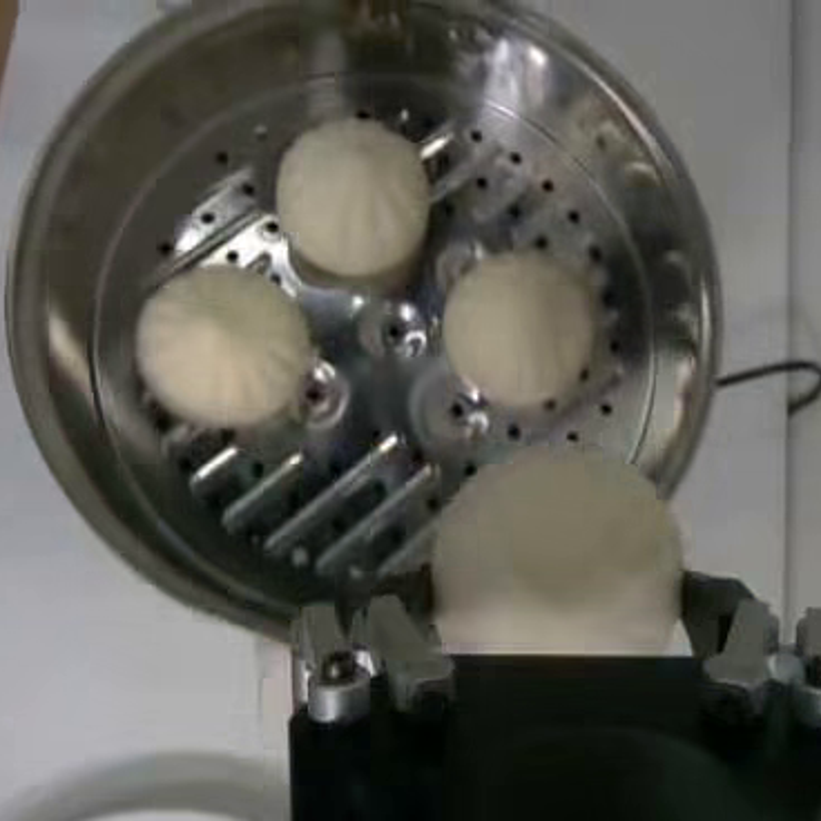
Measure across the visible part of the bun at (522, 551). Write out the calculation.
Physical size ≈ 7.8 cm
Opposite edges: (433, 551), (681, 551)
Size in the image = 681 - 433 = 248 px
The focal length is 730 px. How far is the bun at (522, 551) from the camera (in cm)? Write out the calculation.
Depth = focal length · physical size / size in the image = 730 · 7.8 / 248 = 23.0 cm
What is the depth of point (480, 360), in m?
0.355
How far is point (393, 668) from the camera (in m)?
0.151
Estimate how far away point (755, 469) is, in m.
0.555
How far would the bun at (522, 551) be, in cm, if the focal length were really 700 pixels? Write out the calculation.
Depth = focal length · physical size / size in the image = 700 · 7.8 / 248 = 22.0 cm
